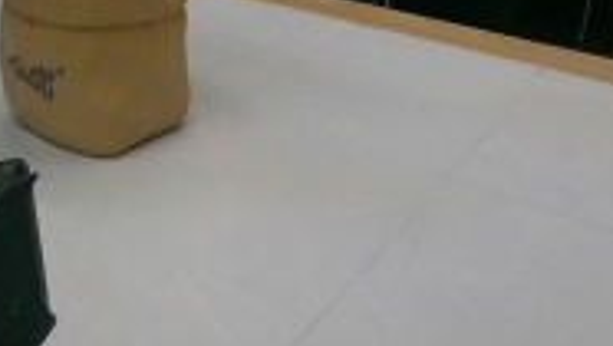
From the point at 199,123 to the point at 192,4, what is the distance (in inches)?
7.16

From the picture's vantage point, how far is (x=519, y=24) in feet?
5.42

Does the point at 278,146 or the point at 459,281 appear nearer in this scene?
the point at 459,281

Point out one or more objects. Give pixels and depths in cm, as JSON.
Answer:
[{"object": "pot", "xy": [93, 41], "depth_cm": 28.0}]

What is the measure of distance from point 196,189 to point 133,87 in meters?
0.05

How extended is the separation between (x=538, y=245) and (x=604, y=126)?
0.12 metres

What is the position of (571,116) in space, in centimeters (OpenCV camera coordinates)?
(13.3, -2.8, 35.4)

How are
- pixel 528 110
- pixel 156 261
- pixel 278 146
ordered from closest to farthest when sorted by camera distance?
1. pixel 156 261
2. pixel 278 146
3. pixel 528 110

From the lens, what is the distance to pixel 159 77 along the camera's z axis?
30.3 centimetres

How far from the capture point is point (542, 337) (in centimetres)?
21.8

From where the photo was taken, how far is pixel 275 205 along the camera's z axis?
0.28 metres

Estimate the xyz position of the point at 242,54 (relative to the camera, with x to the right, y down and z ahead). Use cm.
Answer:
(-3.6, -6.9, 41.5)

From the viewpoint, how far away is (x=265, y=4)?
0.50 metres

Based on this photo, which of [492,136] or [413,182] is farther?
[492,136]

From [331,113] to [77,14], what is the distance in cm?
13.0

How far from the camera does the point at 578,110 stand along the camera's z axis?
1.188 feet

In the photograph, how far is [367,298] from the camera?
0.23m

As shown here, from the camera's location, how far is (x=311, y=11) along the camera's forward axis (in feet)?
1.75
